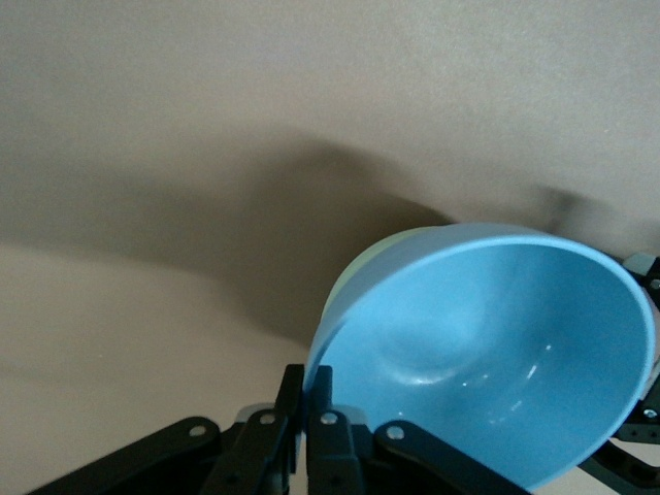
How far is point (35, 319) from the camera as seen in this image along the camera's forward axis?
0.813 ft

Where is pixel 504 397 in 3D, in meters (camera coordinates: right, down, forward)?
(0.080, 0.068, 0.185)

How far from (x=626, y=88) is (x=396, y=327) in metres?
0.178

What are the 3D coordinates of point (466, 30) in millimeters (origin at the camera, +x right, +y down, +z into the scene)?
(64, -107, 191)

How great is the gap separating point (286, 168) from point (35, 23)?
0.409ft

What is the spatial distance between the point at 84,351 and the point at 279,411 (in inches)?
8.13

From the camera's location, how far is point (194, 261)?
0.238 metres

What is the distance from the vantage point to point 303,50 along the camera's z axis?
0.617 feet

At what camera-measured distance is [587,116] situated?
0.711ft

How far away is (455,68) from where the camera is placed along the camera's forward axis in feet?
0.653

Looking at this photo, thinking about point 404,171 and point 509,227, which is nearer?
point 509,227

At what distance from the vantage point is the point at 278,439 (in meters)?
0.108

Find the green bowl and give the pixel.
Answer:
(372, 256)

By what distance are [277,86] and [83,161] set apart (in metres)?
0.107

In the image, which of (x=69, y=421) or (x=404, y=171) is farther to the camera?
(x=69, y=421)

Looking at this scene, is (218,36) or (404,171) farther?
(404,171)

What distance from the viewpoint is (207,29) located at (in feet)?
0.590

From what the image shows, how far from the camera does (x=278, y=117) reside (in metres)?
0.202
